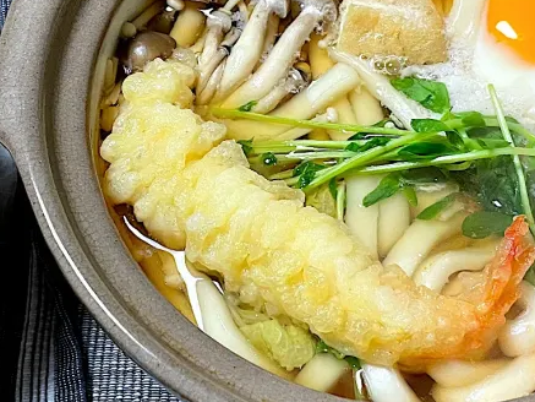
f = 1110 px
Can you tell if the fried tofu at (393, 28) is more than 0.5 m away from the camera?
nope

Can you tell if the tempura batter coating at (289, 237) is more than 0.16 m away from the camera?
yep

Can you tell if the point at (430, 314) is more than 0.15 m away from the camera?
yep

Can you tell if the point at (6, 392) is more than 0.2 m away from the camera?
yep

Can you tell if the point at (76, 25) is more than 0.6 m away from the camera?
nope

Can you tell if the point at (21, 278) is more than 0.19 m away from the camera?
yep

